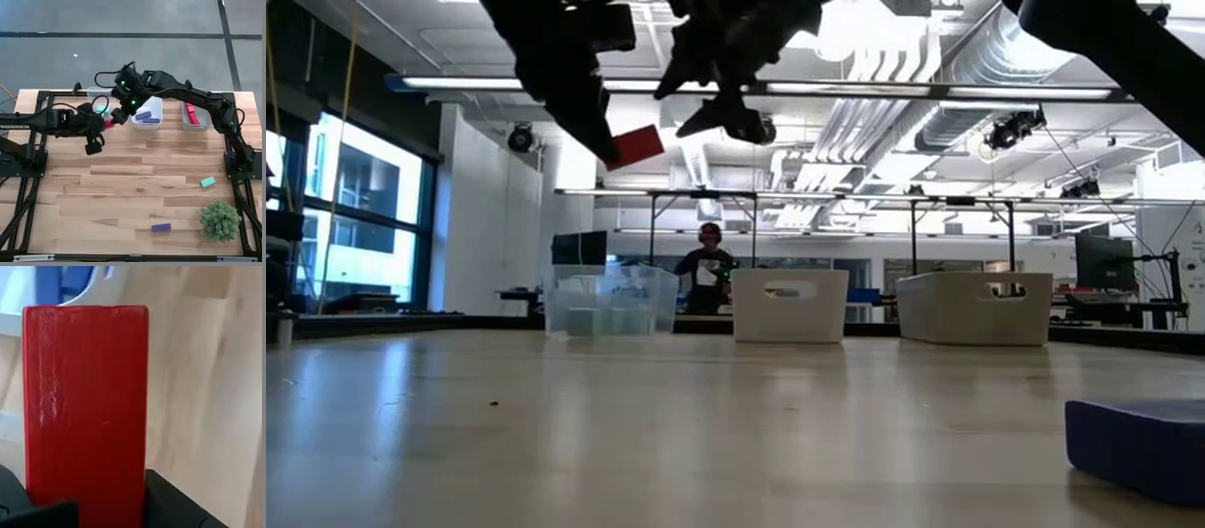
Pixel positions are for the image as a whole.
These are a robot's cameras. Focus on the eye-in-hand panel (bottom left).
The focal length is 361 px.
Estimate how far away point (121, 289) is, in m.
0.319
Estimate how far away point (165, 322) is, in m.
0.313
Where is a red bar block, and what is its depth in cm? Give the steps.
Pixel: (83, 414)
Endpoints: (23, 426), (144, 428)
Size in the image = √((144 - 23)² + (428 - 426)²) = 121 px
True size ≈ 2.9 cm
Depth = focal length · true size / size in the image = 361 · 2.9 / 121 = 8.7 cm
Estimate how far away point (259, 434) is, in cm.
26.9
